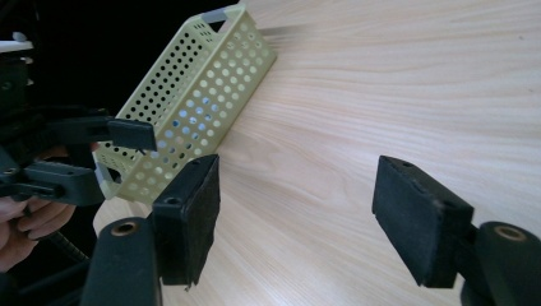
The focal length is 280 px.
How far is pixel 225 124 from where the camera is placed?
37.9 centimetres

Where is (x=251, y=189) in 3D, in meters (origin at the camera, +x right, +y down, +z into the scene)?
(-0.020, 0.039, 0.301)

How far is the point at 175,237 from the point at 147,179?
11.60 inches

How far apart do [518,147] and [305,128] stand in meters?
0.172

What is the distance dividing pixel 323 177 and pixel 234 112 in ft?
0.601

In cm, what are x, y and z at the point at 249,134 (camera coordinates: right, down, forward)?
(-2.6, -2.3, 35.3)

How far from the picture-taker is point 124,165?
1.551 feet

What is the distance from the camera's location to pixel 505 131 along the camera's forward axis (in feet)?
0.582

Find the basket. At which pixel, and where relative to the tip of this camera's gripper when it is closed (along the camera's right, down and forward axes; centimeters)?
[190,101], offset (-10.7, -7.0, 23.1)

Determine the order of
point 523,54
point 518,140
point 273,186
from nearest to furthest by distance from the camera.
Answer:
point 518,140
point 523,54
point 273,186

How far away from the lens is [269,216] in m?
0.267

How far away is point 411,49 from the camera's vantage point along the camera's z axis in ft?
0.846

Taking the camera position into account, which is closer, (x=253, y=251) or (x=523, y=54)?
(x=523, y=54)

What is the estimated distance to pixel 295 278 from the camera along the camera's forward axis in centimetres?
21.9

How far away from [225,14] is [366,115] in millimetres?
267

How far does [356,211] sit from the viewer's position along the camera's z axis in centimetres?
21.5

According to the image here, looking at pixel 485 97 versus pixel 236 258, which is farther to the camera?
pixel 236 258

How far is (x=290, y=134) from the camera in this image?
30.5 cm
